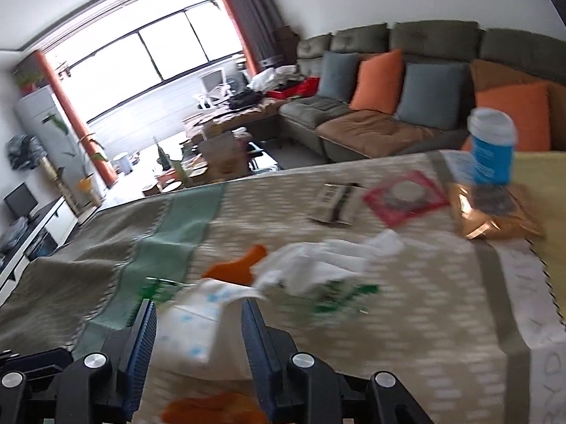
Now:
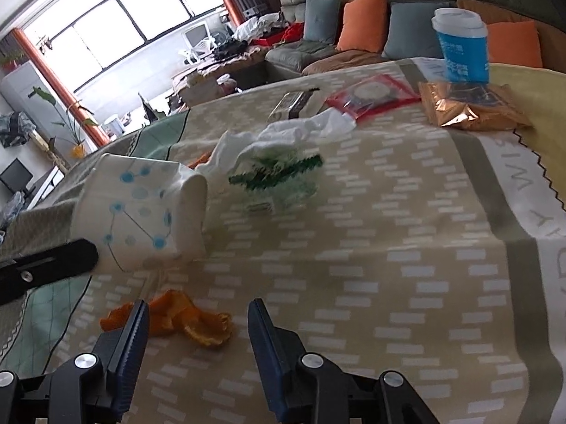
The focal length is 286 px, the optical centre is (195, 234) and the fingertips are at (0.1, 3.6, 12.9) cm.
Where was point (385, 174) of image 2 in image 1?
[417, 287]
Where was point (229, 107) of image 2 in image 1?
[268, 189]
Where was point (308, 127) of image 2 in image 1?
[371, 254]
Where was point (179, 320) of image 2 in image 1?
[242, 418]
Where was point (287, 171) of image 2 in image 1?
[349, 296]
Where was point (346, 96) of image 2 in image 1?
[382, 193]
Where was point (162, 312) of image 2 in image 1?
[219, 407]
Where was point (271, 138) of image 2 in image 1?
[336, 262]
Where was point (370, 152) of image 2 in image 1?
[406, 264]
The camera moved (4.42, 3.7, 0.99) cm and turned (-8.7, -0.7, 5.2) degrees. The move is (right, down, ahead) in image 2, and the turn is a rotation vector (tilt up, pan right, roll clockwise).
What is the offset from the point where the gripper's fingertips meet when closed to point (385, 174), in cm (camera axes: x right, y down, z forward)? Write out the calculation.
In image 1: (417, 287)
Lens distortion: too large to triangulate
Depth ≈ 14.4 cm
Right of the camera ≈ 11.6 cm
Down from the camera ≈ -3.7 cm
Offset = (right, down, depth) - fingertips = (11.6, -3.7, 14.4) - (0.1, 3.6, 12.9) = (11.5, -7.3, 1.5) cm
Would closing now pinch that exact spot? no
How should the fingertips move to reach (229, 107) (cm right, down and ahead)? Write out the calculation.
In image 1: (268, 189)
Lens distortion: small
Without the rotation = (268, 189) rotated by (8.7, 0.7, -5.2) degrees = (268, 136)
Shift in x = 268 - 229 = 39 px
Pixels from centre = 268 - 195 = 73 px
Depth = (focal length × move right - pixels from centre × move ahead) / shift = (286 × 4.42 - 73 × 0.99) / 39 = (1264.12 - 72.27) / 39 = 1191.85 / 39 = 30.6 cm
Right of the camera ≈ 3.9 cm
Down from the camera ≈ -14.7 cm
Offset = (right, down, depth) - fingertips = (3.9, -14.7, 30.6) - (0.1, 3.6, 12.9) = (3.8, -18.3, 17.7) cm
Would closing now pinch that exact spot? no
